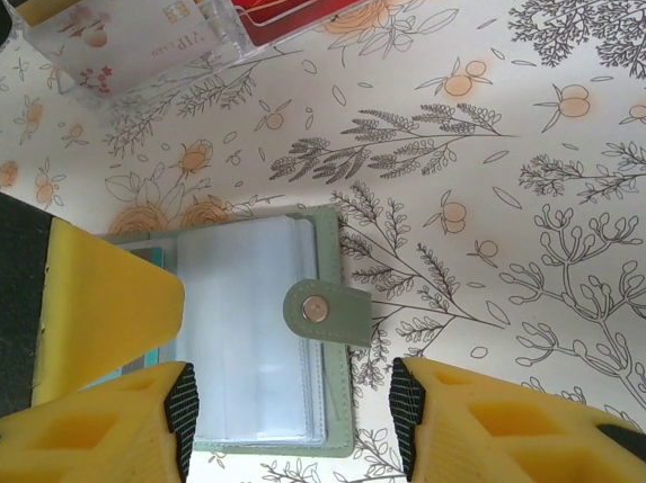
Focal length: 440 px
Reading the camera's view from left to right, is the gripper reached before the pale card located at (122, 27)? no
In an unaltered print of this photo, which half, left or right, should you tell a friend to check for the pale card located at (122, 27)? left
